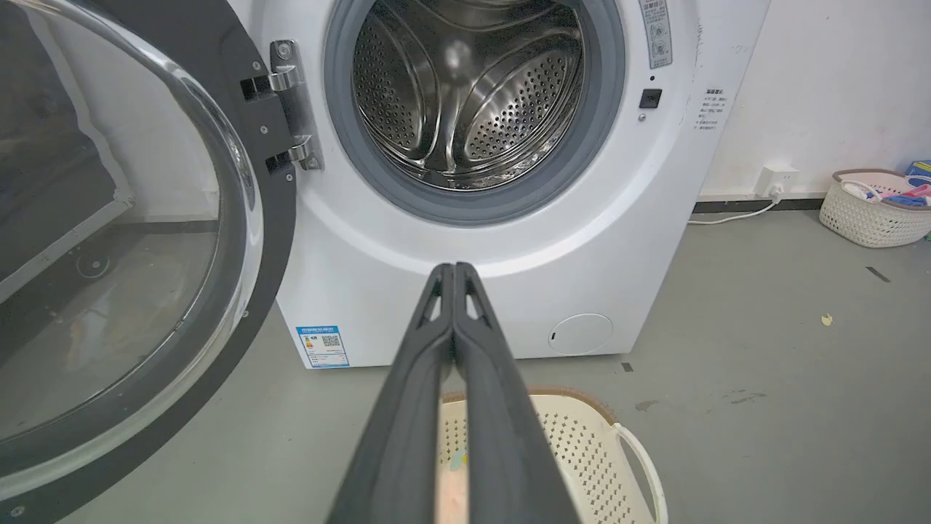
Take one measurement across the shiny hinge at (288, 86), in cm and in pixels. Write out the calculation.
Real span ~ 13.8 cm
Endpoints: (277, 40), (308, 168)
Apparent span = sqrt((308 - 277)**2 + (168 - 40)**2) = 132 px
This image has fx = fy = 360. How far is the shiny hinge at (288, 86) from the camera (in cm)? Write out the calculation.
Depth = focal length * real span / apparent span = 360 * 13.8 / 132 = 37.6 cm
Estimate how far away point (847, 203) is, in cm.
96.2
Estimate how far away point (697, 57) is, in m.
0.36
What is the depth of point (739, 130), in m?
0.96
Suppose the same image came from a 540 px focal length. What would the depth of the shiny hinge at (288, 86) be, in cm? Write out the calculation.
Depth = focal length * real span / apparent span = 540 * 13.8 / 132 = 56.5 cm
